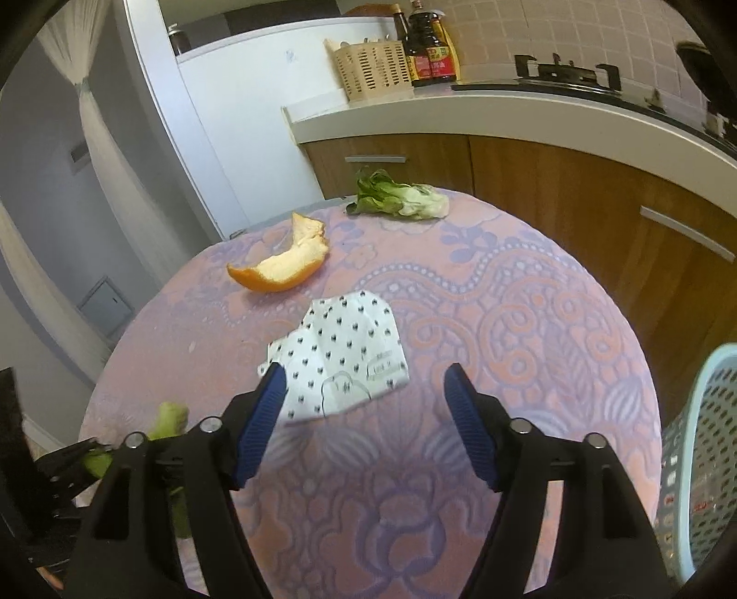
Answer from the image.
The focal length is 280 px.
Question: Is the point at 454,526 in front of the point at 287,144, as seen from the camera? (Y/N)
Answer: Y

Question: Estimate the camera's range to the point at 602,245. (in inches) Just the number.
Answer: 9.8

Question: From where this photo was taken, how far away is the point at 243,325 in inches? Just the number.
Answer: 9.3

Question: Pick the nearer of the point at 235,184 and the point at 242,416.
Answer: point at 242,416

Question: Find the depth of the point at 332,278. (in inches) Just the number.
Answer: 9.7

